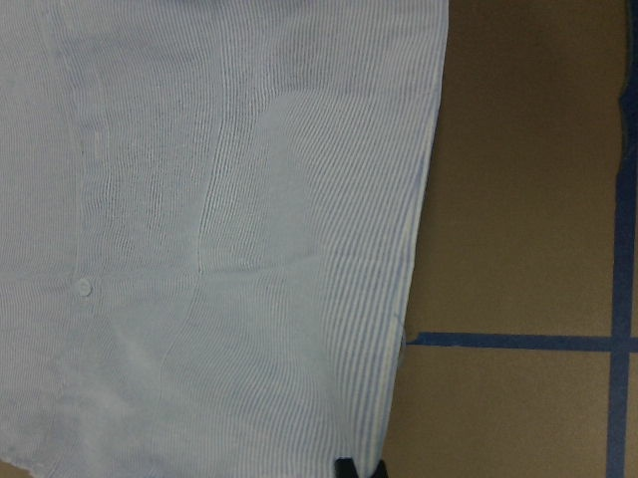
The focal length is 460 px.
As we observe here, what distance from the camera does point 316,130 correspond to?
27.8cm

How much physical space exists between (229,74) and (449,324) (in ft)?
0.717

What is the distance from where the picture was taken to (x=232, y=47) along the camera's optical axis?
29.7 centimetres

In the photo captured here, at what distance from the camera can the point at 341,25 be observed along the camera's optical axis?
27.1cm

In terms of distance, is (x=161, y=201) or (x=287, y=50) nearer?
(x=287, y=50)

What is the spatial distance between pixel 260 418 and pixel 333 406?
0.119 meters

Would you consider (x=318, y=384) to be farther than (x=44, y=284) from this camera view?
No

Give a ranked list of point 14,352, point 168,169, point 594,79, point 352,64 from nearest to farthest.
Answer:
point 594,79 → point 352,64 → point 168,169 → point 14,352

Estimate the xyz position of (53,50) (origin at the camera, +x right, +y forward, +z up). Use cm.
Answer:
(-19.8, 34.1, 13.9)

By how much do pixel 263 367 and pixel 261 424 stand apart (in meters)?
0.034

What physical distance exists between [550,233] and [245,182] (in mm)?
192

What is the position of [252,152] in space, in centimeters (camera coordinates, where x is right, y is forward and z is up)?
(-4.5, 30.5, 5.6)

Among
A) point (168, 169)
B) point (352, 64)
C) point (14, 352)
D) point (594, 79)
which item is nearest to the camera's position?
point (594, 79)

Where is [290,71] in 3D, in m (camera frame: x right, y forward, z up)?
(-0.019, 0.290, 0.105)

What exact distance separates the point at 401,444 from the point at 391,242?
0.599ft

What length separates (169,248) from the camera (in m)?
0.338

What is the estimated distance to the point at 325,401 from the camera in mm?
260

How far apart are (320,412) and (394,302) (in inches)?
3.94

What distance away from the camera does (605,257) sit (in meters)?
0.261

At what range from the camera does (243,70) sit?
11.82 inches

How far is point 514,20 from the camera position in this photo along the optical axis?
0.802 ft

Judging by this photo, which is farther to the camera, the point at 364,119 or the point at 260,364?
the point at 260,364

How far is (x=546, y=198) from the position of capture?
26.3cm
